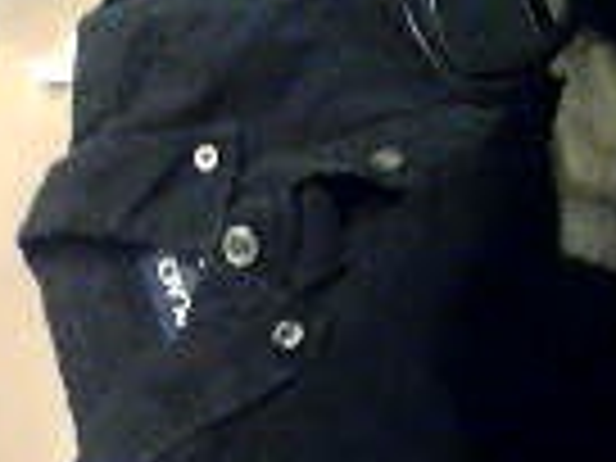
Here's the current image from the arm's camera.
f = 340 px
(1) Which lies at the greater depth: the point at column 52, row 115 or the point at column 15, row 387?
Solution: The point at column 52, row 115, it's more distant.
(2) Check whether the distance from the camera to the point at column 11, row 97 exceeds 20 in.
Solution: no
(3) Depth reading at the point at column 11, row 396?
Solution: It's roughly 4.4 in from the lens.
